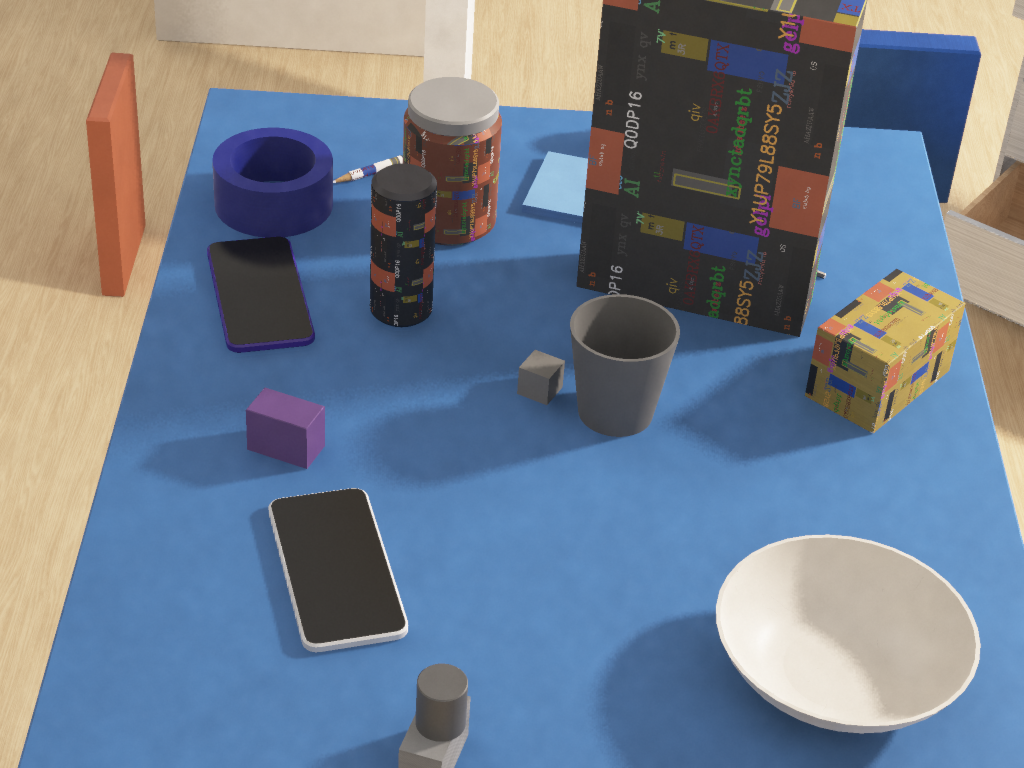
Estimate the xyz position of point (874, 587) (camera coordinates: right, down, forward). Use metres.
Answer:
(0.261, 0.146, 1.441)

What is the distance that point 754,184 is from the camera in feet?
5.338

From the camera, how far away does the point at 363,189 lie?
1844mm

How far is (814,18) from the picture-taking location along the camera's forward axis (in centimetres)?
152.4

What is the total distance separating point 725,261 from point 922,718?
0.496 m

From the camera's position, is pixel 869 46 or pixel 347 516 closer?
pixel 347 516

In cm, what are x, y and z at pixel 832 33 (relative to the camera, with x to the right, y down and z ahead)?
(24.4, -26.7, 152.7)

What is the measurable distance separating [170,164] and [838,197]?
65.86 inches

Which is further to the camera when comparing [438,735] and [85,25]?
[85,25]

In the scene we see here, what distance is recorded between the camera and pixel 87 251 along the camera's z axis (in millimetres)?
3094

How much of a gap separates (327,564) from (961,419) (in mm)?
541

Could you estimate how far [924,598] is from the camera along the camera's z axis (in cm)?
142.2

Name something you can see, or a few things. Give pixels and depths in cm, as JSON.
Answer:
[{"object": "box", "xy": [884, 350], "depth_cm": 157.8}, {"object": "cup", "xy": [619, 382], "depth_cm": 154.3}]

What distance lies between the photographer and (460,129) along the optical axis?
1703 millimetres

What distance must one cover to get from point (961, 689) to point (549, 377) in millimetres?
432

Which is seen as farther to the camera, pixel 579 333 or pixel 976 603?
pixel 579 333

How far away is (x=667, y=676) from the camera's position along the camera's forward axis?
1393 millimetres

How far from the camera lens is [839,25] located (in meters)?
1.521
